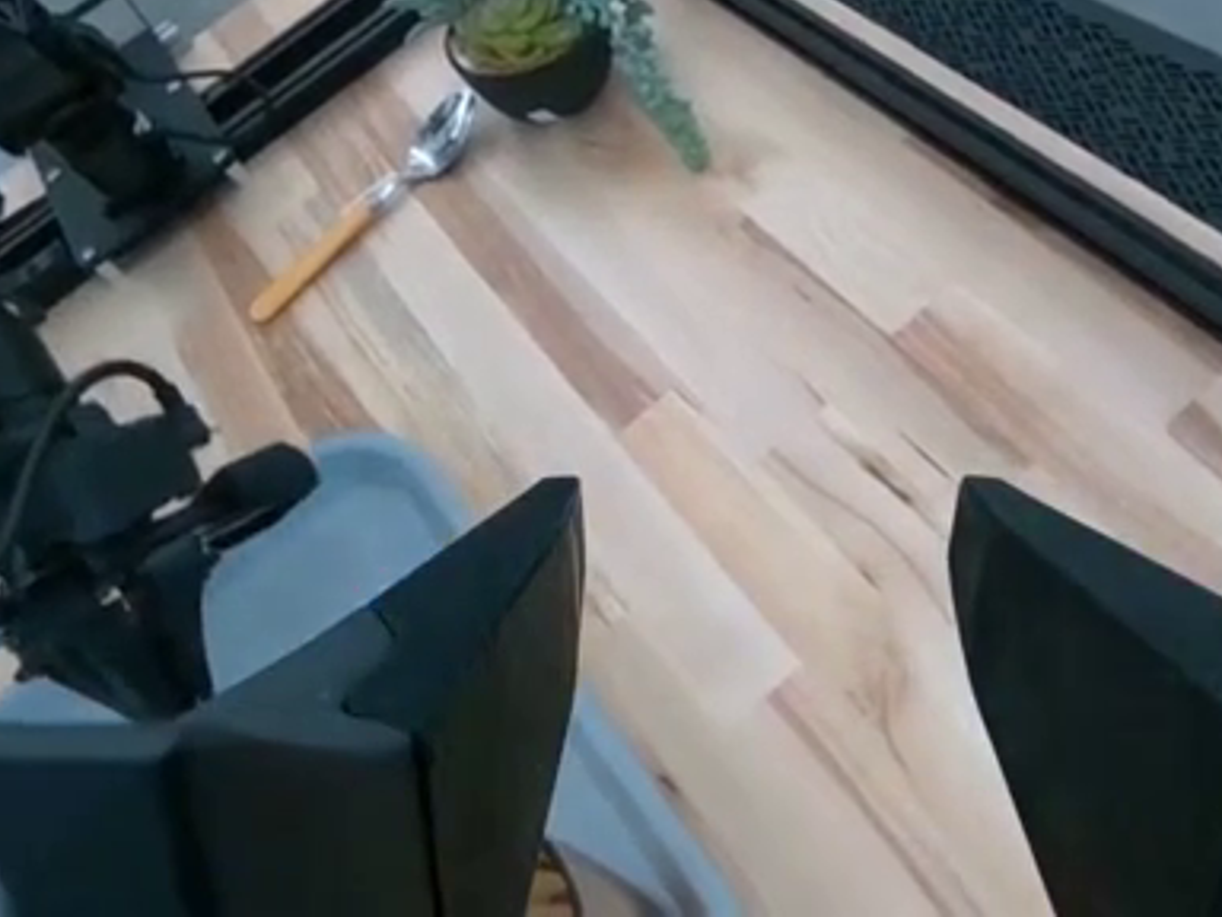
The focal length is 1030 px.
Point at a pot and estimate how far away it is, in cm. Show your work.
Position in the image: (542, 93)
Edges: (464, 79), (610, 73)
Span in pixels = √((610 − 464)² + (79 − 73)²) = 146 px
Physical span ≈ 8.8 cm
Depth = focal length × physical span ÷ span in pixels = 1030 × 8.8 ÷ 146 = 62.1 cm
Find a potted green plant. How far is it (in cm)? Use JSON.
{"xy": [542, 11], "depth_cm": 59.8}
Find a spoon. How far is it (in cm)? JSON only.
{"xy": [443, 135], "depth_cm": 66.4}
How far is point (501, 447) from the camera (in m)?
0.534
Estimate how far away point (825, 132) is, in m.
0.583
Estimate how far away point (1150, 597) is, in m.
0.077
